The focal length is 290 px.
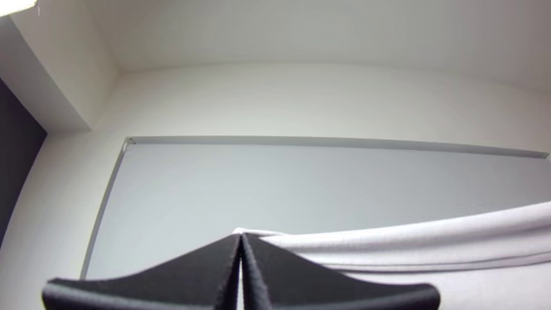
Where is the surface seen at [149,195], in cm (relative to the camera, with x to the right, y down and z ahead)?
(-42.4, 13.6, 90.0)

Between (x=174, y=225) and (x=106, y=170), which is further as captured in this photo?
(x=106, y=170)

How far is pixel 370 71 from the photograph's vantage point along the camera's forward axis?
1.028 metres

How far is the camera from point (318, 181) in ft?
2.754

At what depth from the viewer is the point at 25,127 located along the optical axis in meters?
1.076

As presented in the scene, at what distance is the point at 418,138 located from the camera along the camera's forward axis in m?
0.843

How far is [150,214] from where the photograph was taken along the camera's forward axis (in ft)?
2.812

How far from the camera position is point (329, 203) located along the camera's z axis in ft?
2.607

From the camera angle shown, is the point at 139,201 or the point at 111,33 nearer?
the point at 139,201

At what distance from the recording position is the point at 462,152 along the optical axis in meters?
0.810

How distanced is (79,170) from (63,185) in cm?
10.7

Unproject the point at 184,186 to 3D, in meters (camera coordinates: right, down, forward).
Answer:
(-0.296, 0.101, 0.899)

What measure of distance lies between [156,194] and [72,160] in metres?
0.557

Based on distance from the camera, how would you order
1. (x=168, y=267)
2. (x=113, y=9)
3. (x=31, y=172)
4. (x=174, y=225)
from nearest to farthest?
(x=168, y=267)
(x=174, y=225)
(x=113, y=9)
(x=31, y=172)

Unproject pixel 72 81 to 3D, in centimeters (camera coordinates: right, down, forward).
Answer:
(-86.6, -33.2, 98.5)

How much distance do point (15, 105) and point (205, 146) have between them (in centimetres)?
109.9

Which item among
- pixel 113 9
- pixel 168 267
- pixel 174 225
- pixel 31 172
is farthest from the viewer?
pixel 31 172

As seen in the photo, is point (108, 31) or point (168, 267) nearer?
point (168, 267)

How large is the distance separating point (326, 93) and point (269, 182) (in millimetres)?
388

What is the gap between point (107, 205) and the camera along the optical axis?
2.942 feet

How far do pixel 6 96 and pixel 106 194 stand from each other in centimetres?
83.7

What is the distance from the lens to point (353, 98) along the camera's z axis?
3.174 ft

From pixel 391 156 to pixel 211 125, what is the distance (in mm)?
621
